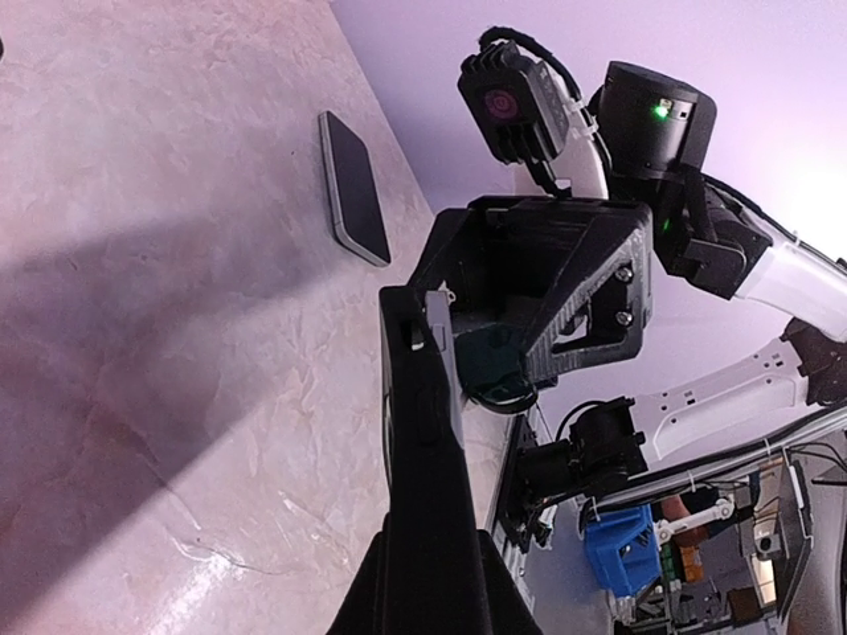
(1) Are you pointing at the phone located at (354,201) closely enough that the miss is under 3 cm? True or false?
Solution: false
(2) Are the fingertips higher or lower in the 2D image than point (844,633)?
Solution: Higher.
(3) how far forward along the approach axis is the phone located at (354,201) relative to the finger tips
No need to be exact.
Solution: 12 in forward.
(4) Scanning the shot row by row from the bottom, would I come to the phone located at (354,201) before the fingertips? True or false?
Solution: False.
